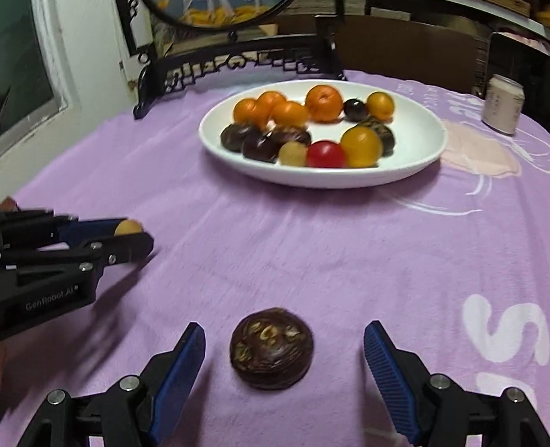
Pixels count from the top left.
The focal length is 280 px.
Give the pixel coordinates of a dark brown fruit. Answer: <271, 347>
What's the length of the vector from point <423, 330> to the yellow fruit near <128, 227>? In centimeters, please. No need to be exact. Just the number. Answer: 20
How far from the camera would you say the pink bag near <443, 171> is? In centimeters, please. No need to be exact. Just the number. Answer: not in the image
